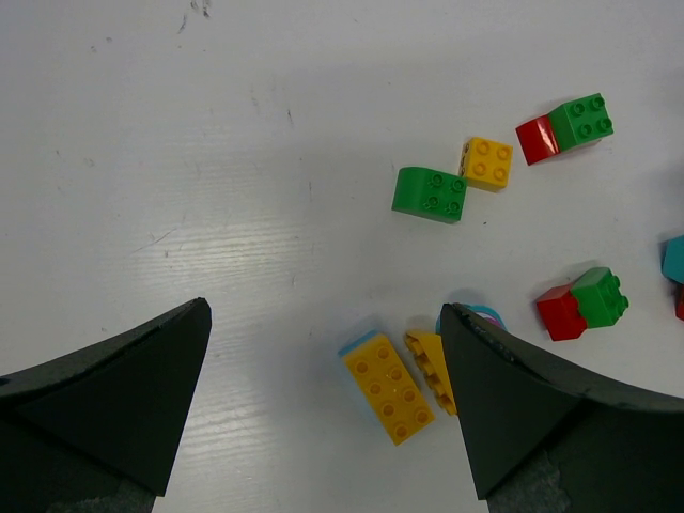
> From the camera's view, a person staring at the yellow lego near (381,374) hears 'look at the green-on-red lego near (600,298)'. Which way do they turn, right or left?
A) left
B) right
B
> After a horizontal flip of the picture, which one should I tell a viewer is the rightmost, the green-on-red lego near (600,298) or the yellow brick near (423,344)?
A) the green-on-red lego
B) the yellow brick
B
